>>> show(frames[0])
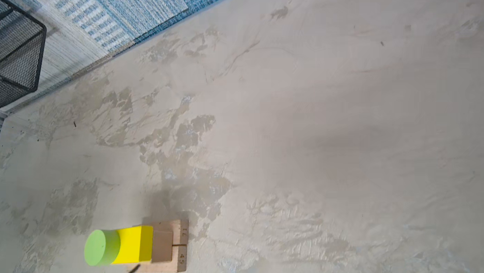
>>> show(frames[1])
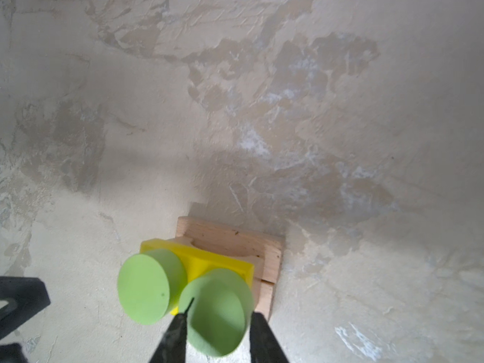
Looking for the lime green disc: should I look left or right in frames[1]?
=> Left.
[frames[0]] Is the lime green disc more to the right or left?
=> Left.
